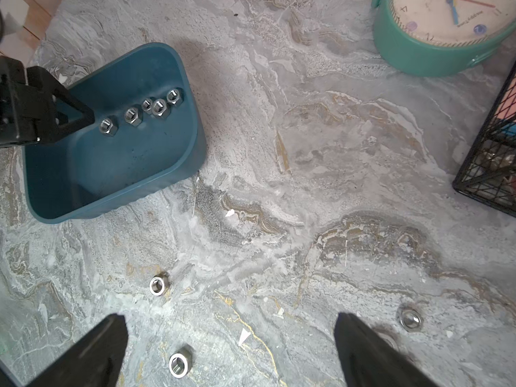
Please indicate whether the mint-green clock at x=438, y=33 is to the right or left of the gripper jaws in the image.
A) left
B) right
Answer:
B)
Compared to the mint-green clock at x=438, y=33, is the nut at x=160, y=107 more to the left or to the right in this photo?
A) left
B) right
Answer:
A)
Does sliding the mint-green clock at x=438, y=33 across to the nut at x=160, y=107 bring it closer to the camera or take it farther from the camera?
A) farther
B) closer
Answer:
A)
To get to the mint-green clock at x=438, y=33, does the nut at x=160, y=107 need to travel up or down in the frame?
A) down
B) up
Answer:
B)
